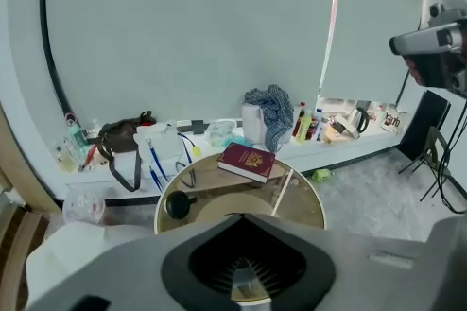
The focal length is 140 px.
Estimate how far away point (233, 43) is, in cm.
63.8
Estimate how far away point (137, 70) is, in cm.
61.6
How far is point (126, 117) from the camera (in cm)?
74.7
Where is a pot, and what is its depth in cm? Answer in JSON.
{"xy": [180, 203], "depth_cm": 43.2}
